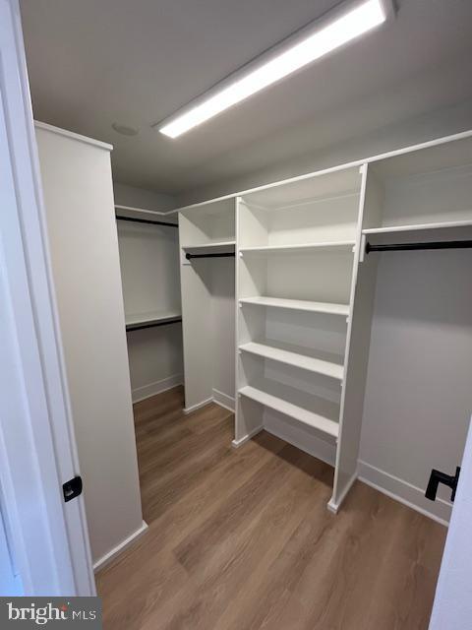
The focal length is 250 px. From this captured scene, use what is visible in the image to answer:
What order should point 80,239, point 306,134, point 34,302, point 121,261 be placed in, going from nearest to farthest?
point 34,302 → point 80,239 → point 306,134 → point 121,261

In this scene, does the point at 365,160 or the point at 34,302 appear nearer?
the point at 34,302

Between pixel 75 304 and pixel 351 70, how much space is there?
5.22 feet

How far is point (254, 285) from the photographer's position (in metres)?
2.22

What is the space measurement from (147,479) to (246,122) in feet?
8.57

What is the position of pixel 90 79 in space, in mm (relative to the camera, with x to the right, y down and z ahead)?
(-677, -1099, 1178)

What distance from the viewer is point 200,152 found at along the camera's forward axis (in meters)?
1.91

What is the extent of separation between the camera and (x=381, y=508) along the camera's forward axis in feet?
5.75

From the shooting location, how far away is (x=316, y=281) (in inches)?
79.3

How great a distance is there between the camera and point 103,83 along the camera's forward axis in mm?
1201

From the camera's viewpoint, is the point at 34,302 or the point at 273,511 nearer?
the point at 34,302

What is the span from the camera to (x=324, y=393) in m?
2.07

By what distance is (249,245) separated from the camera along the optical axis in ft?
6.78

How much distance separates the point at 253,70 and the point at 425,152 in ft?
2.92

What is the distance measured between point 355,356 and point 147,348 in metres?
2.47

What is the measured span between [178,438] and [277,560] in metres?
1.31

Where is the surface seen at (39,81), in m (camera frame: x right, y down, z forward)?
(-0.92, -1.10, 1.19)

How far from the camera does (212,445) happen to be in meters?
2.36

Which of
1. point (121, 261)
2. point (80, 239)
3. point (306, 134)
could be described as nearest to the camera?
point (80, 239)

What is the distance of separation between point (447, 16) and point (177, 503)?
9.10 ft

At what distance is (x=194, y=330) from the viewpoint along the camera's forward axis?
2.78 m

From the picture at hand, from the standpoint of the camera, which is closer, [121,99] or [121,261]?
[121,99]

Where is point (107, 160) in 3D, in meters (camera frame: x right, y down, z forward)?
(-0.60, -0.71, 1.17)
